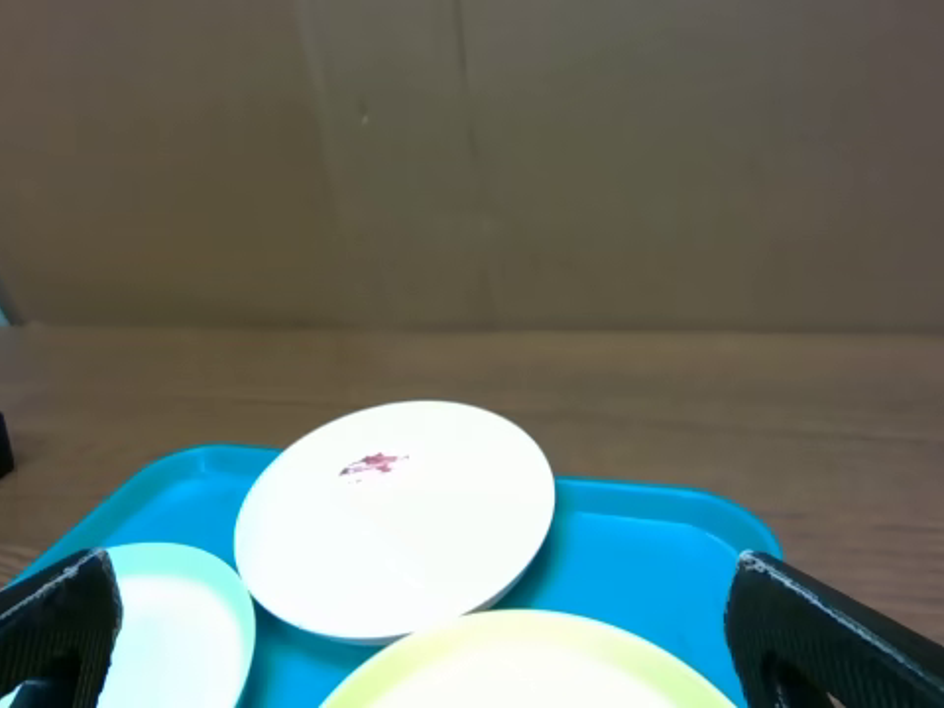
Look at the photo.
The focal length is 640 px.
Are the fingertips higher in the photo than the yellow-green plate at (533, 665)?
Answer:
yes
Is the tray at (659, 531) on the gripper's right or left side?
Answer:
right
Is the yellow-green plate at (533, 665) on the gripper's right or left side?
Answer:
right
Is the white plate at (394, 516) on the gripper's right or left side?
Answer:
left
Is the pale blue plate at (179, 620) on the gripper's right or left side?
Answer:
left
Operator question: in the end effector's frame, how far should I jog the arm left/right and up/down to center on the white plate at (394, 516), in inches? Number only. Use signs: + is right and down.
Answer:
-1, 7
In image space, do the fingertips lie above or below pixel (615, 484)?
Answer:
below
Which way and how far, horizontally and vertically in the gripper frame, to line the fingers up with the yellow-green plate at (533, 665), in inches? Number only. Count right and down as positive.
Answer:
2, 7
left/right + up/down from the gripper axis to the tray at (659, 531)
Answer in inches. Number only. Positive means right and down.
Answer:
5, 7
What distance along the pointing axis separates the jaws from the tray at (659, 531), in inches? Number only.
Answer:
8
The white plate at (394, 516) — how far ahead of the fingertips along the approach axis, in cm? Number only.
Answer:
25
